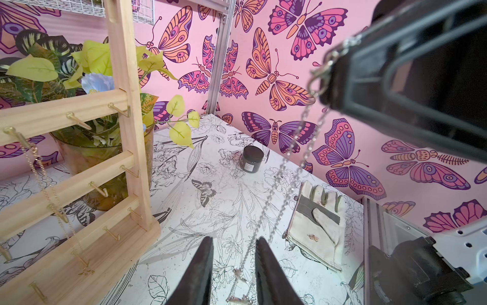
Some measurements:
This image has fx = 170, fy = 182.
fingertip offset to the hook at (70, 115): Left 6.3 inches, up 1.6 inches, forward 3.9 inches.
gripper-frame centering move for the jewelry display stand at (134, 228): Left 7.9 inches, down 7.7 inches.
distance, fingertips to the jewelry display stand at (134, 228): 13.0 inches.
